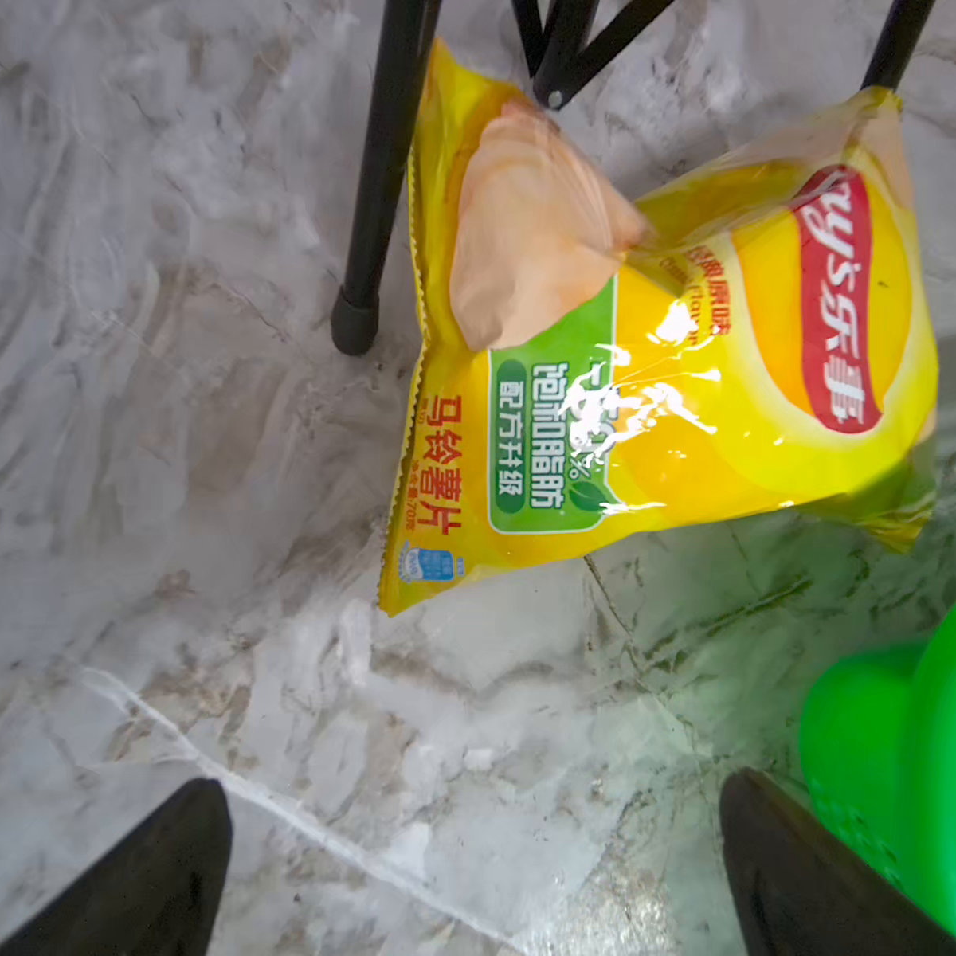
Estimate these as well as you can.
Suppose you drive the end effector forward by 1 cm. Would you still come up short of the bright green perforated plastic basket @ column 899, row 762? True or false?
true

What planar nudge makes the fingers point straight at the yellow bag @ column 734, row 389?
right by 6.8 cm; up by 4.8 cm

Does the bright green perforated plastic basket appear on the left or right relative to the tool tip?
right

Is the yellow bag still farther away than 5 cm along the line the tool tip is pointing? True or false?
true

